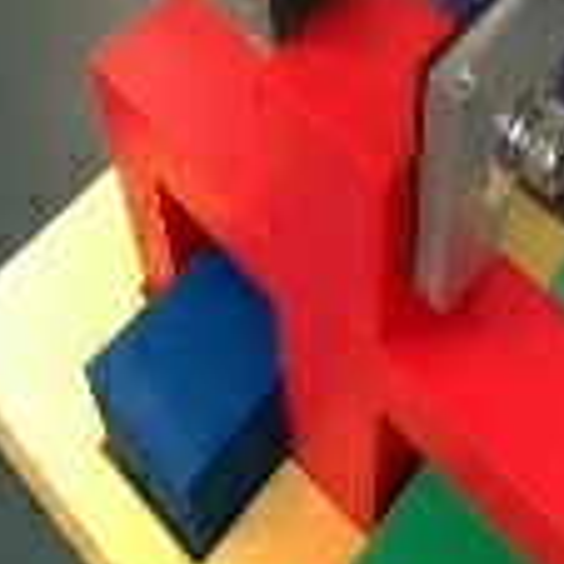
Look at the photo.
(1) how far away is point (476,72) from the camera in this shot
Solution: 106 millimeters.
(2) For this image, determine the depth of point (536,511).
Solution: 125 millimeters.
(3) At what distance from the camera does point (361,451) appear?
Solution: 170 millimeters.
